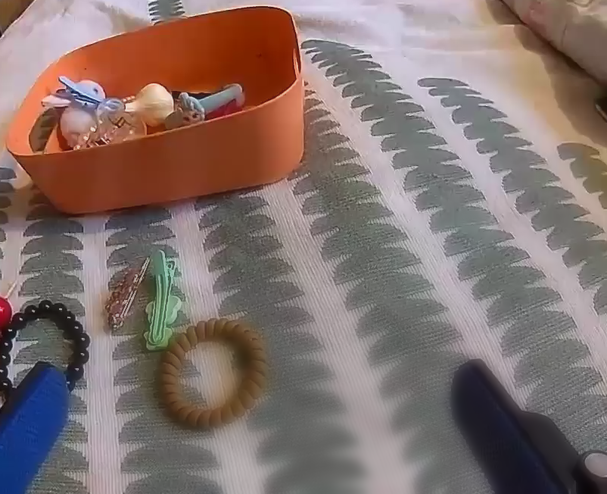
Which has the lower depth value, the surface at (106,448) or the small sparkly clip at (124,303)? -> surface at (106,448)
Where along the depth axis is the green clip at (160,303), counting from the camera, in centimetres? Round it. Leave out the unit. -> 25
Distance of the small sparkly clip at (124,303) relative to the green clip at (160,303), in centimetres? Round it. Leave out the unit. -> 2
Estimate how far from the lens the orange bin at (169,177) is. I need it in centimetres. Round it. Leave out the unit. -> 27
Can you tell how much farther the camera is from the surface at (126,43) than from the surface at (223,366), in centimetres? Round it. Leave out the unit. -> 11
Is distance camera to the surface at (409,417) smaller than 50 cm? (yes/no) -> yes
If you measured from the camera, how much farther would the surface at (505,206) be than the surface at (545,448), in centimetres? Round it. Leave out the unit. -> 20
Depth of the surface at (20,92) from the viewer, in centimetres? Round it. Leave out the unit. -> 40
